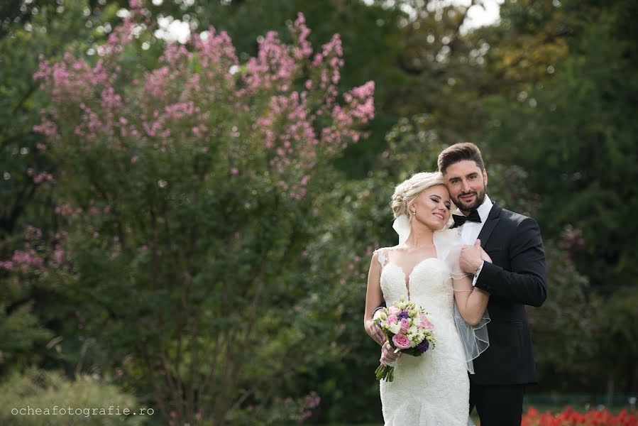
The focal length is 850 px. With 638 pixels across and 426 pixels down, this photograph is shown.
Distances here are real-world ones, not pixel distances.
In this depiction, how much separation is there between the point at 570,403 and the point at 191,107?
1141 centimetres

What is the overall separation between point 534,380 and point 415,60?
20.5 meters

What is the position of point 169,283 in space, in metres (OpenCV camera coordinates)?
(-1.59, 0.75, 9.06)

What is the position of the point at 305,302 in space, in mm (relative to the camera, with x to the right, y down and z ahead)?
(-163, 1078, 10266)

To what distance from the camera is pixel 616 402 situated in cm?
1564

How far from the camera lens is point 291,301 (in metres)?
12.4

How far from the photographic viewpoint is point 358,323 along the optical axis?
12008 millimetres

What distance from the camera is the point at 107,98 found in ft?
27.7

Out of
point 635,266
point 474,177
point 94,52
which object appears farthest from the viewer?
point 635,266

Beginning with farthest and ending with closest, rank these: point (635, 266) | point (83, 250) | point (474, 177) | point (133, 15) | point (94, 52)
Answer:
point (635, 266), point (94, 52), point (133, 15), point (83, 250), point (474, 177)

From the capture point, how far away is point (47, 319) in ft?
43.4

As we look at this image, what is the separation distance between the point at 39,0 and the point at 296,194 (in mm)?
9070

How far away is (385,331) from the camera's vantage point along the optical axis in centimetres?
445

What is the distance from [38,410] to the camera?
8.40 meters

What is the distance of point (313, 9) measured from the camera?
2106 cm

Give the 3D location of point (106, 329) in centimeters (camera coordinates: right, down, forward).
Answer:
(-215, 118, 856)

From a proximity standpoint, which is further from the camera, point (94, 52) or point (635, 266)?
point (635, 266)

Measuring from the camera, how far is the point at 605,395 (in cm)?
1612

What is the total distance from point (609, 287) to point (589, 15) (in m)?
5.86

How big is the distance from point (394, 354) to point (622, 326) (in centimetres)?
1184

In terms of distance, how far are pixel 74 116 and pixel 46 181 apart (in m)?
3.58

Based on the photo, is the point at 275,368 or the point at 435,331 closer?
the point at 435,331

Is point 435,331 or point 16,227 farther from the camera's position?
point 16,227
